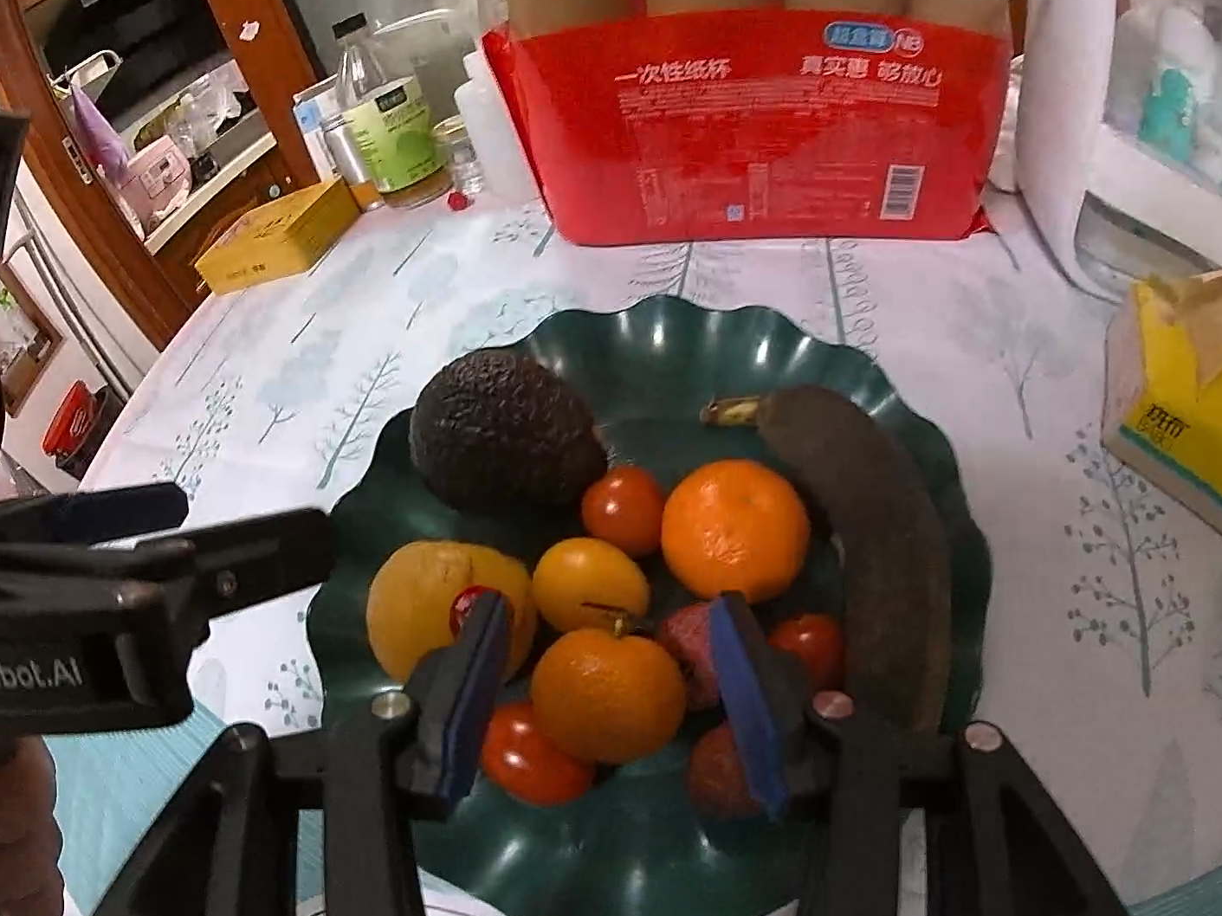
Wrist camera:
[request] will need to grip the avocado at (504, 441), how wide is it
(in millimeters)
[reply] I'd estimate 64 millimeters.
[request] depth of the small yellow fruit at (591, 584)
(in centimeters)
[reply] Maybe 15.1 centimeters.
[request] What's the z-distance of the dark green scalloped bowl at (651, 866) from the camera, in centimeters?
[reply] Somewhere near 11.9 centimeters.
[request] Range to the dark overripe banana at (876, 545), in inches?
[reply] Estimated at 5.4 inches.
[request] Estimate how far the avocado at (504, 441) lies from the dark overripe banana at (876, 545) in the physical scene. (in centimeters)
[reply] Roughly 11.7 centimeters in a straight line.
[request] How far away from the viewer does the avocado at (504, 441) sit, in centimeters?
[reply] 16.6 centimeters, roughly.
